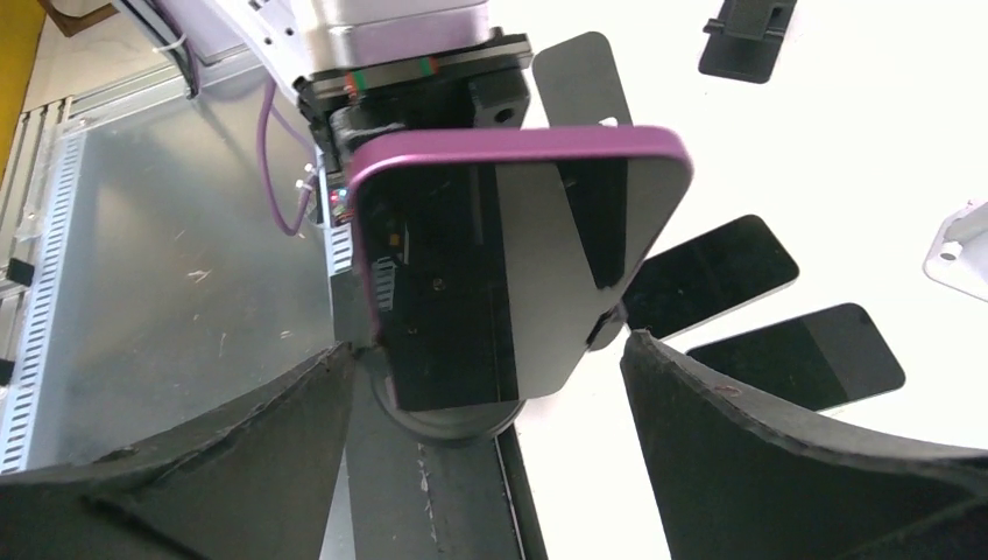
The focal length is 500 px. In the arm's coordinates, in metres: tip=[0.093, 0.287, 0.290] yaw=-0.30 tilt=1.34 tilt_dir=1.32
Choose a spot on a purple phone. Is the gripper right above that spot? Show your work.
Purple phone: pixel (509, 218)
Spot straight below the gripper: (489, 344)
Gap right in the picture ≈ 0.016 m
Gap up in the picture ≈ 0.010 m
Picture right, in the arm's axes = (cos(yaw), sin(yaw)) = (cos(-0.30), sin(-0.30)) = (0.955, -0.296)
Picture up, in the arm's axes = (-sin(yaw), cos(yaw)) = (0.296, 0.955)
Move = gap right × picture right + gap up × picture up = 0.016 × (0.955, -0.296) + 0.010 × (0.296, 0.955) = (0.018, 0.005) m
Target = tip + move = (0.093, 0.287) + (0.018, 0.005) = (0.111, 0.292) m
Length of the move = √(0.018² + 0.005²) = 0.019 m
Lined up (within 0.02 m)? 0.019 < 0.02, so yes
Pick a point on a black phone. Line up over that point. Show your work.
Black phone: pixel (732, 265)
Spot straight below the gripper: (489, 344)
Gap right in the picture ≈ 0.151 m
Gap up in the picture ≈ 0.149 m
Picture right, in the arm's axes = (cos(yaw), sin(yaw)) = (cos(-0.30), sin(-0.30)) = (0.955, -0.296)
Picture up, in the arm's axes = (-sin(yaw), cos(yaw)) = (0.296, 0.955)
Move = gap right × picture right + gap up × picture up = 0.151 × (0.955, -0.296) + 0.149 × (0.296, 0.955) = (0.188, 0.098) m
Target = tip + move = (0.093, 0.287) + (0.188, 0.098) = (0.281, 0.385) m
Length of the move = √(0.188² + 0.098²) = 0.212 m
Lined up to begin with (within 0.02 m)? 0.212 ≥ 0.02, so no
